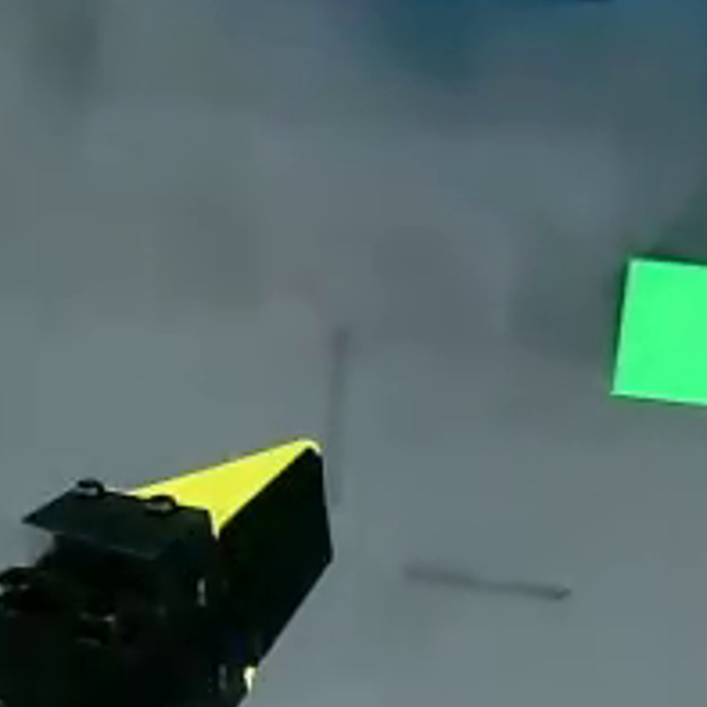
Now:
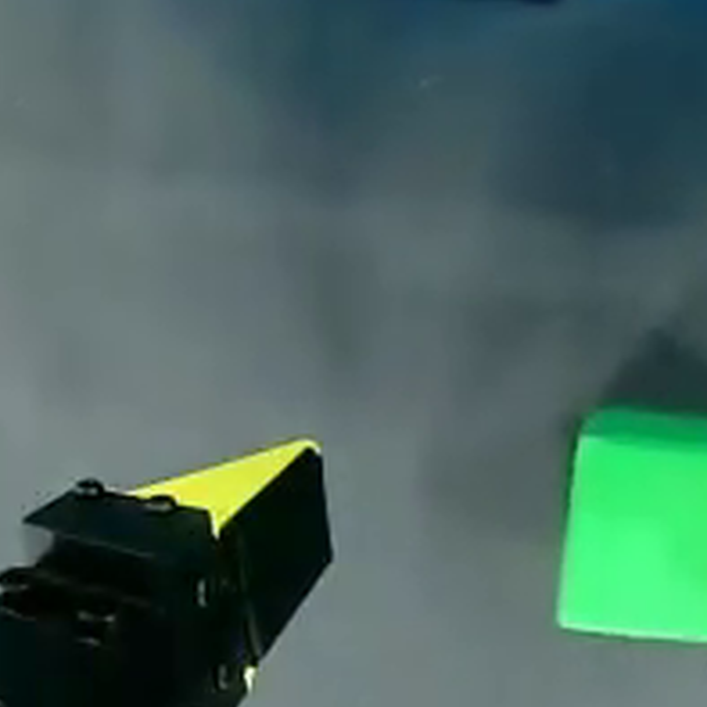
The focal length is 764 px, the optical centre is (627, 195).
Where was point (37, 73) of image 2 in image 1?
[194, 45]
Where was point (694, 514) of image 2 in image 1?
[696, 314]
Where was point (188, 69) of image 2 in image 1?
[330, 43]
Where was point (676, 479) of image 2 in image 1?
[684, 289]
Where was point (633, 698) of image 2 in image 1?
[655, 501]
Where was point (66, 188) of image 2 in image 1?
[223, 131]
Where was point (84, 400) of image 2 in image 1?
[231, 290]
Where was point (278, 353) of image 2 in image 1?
[400, 242]
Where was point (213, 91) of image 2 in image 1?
[351, 58]
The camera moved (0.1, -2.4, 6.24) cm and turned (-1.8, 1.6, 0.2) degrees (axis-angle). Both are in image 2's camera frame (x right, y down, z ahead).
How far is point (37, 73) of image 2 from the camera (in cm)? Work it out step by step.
In image 1: (194, 45)
Lens distortion: too large to triangulate
Depth by eye ≈ 14.6 cm
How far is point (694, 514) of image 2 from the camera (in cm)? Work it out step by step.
In image 1: (696, 314)
Lens distortion: too large to triangulate
Depth by eye ≈ 9.8 cm
